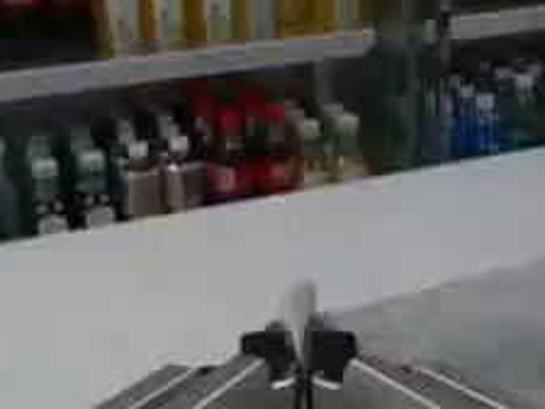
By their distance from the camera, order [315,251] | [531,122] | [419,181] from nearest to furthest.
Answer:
[315,251], [419,181], [531,122]

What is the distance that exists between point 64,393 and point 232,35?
3.234 ft

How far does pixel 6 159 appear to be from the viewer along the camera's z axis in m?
1.249

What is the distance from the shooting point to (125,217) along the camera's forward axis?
129.8 centimetres

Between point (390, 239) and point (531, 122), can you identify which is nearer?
point (390, 239)

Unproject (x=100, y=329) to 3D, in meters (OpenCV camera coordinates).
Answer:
(-0.079, 0.057, 0.373)

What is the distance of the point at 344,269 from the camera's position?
418 mm

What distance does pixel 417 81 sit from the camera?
48.94 inches

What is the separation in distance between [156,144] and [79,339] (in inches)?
37.47

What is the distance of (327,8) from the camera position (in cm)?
128.1

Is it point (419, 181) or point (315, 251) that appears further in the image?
point (419, 181)

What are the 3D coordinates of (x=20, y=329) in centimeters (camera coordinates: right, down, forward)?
(-11.8, 5.8, 37.5)

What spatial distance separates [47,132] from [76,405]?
1.112 meters

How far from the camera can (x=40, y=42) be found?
117.7 centimetres

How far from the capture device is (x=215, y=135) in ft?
4.268

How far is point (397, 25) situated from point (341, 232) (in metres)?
0.851

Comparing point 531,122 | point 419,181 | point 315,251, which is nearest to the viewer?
point 315,251

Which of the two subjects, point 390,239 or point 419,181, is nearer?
point 390,239

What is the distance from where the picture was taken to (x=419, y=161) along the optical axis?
4.277 feet

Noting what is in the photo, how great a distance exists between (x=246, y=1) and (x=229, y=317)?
93.5 cm

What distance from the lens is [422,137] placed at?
1278 millimetres

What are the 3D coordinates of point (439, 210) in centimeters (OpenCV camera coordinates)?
(9.8, 0.3, 47.8)

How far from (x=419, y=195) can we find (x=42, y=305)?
234mm
